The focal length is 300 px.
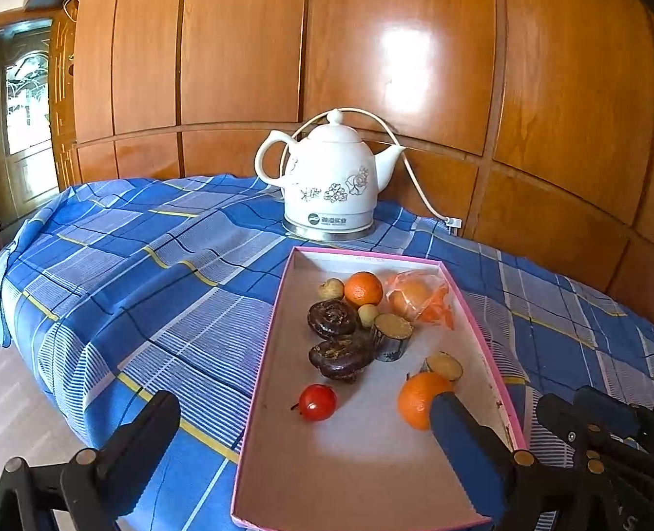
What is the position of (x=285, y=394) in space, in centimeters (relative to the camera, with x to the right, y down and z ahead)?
(-3.0, 9.6, 20.8)

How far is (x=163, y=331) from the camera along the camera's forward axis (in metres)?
0.253

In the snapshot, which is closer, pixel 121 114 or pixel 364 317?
pixel 364 317

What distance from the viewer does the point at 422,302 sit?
26.3 centimetres

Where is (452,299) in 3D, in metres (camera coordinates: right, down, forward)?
(0.140, 0.034, 0.311)

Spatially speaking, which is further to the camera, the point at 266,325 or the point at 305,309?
the point at 305,309

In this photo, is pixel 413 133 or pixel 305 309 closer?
pixel 305 309

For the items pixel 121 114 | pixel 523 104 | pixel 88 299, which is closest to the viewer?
pixel 88 299

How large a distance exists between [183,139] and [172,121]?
0.072 meters

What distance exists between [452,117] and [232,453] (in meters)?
0.599

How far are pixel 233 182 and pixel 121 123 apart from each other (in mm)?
570

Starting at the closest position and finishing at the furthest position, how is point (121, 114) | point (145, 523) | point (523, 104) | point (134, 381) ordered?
point (145, 523), point (134, 381), point (523, 104), point (121, 114)

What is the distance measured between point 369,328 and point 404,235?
27.9cm

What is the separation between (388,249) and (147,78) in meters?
0.869

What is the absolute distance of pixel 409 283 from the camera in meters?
0.278

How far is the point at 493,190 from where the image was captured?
1.681ft

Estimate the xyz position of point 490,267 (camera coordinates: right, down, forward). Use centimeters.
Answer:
(27.4, -0.4, 44.7)

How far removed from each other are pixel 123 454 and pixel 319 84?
65.6cm

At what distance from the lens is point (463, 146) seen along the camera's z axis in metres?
0.501

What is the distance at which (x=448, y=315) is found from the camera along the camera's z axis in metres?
0.281

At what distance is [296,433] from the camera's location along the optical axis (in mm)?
180

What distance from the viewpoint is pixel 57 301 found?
0.888 feet

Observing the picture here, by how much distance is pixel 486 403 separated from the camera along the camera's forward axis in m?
0.204
